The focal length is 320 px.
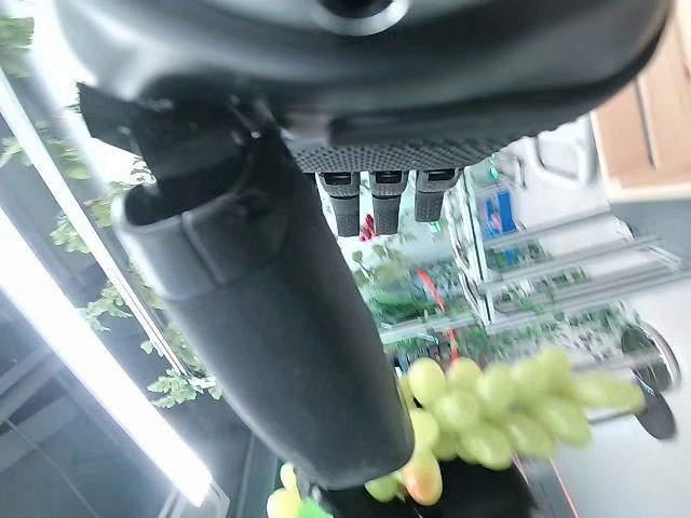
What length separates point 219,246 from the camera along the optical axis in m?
0.058

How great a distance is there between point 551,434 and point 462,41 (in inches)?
7.27

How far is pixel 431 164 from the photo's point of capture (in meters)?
0.093

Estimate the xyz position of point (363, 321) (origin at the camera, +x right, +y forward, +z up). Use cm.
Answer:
(0.5, 8.4, -1.3)

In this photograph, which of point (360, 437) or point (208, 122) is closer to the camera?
point (208, 122)

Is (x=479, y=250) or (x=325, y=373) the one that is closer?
(x=325, y=373)

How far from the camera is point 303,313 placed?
0.069m

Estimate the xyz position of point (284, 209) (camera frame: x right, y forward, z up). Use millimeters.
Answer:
(-11, 61, 11)

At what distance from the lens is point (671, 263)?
3.285 ft

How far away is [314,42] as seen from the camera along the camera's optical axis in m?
0.047

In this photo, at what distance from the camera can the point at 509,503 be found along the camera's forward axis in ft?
0.565

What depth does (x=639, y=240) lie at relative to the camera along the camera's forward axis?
0.910 meters

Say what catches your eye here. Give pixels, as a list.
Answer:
- green grapes (486, 406)

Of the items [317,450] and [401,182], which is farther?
[401,182]

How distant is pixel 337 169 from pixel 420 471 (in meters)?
0.155

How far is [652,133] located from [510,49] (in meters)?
0.559

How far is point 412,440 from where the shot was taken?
0.111 meters

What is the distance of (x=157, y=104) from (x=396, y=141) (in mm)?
41
